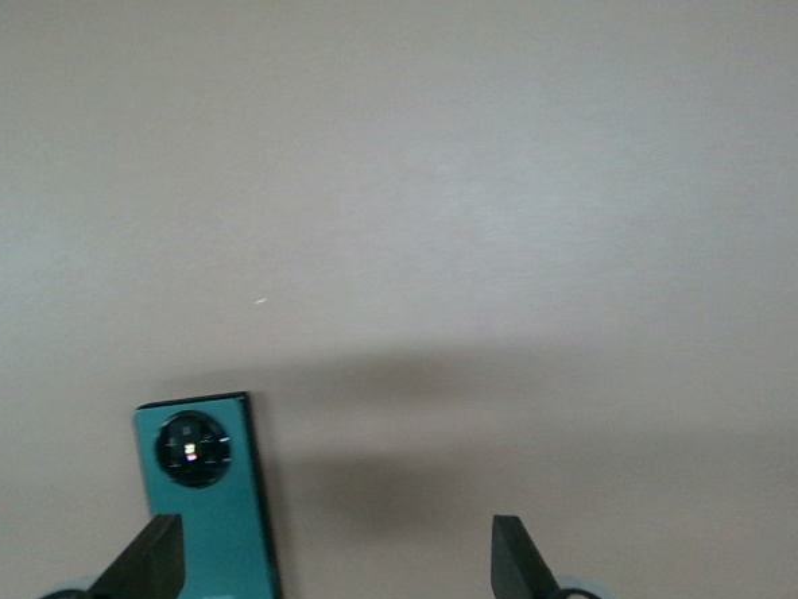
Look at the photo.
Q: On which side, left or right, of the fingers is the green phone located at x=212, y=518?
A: left
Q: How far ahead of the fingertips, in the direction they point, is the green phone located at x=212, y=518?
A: 14.2 cm
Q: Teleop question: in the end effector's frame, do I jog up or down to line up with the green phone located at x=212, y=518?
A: down
